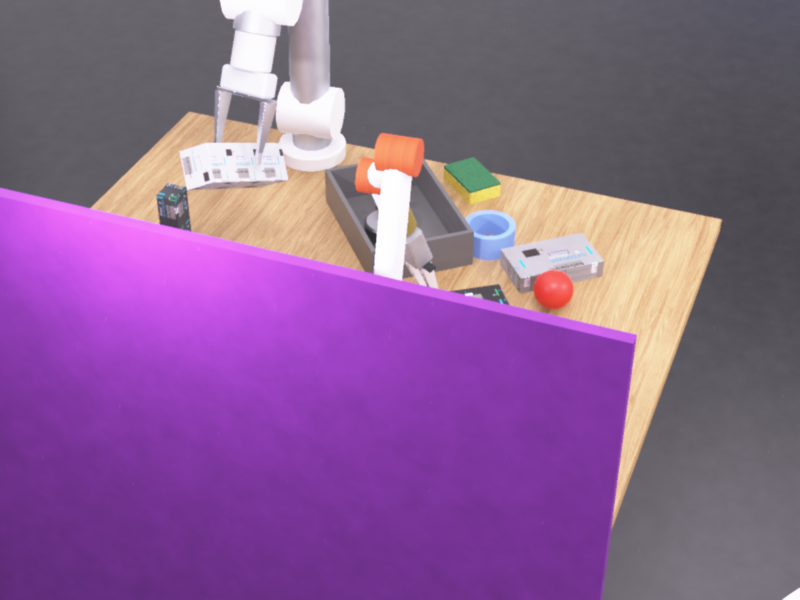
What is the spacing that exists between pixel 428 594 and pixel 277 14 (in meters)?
1.002

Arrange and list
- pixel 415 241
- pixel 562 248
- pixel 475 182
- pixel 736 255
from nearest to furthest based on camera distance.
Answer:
pixel 415 241
pixel 562 248
pixel 475 182
pixel 736 255

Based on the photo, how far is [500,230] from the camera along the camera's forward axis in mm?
2685

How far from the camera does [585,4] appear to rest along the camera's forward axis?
5.265m

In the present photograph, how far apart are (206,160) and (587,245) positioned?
0.736m

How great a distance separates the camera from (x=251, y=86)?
2.410 metres

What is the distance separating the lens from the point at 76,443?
7.682 ft

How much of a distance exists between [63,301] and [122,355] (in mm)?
123

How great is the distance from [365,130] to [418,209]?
179.6 centimetres

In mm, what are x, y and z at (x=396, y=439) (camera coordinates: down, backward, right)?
(206, -2050, -5)

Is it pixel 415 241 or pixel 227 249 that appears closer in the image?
pixel 227 249

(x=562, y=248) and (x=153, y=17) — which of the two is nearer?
(x=562, y=248)

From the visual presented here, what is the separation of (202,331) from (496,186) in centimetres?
91.2

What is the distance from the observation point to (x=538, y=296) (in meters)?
2.486

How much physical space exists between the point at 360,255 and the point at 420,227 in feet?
0.544

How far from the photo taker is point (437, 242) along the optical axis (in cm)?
256.2

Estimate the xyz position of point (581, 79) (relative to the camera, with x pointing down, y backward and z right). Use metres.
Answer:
(-0.762, -4.791, 0.627)

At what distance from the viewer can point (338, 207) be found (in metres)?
2.702

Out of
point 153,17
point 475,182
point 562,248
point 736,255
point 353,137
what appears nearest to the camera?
point 562,248

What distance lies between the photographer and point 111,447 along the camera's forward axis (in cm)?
231.2

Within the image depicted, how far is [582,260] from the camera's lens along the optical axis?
8.428ft

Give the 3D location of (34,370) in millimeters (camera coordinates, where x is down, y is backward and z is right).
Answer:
(115, -2270, -599)
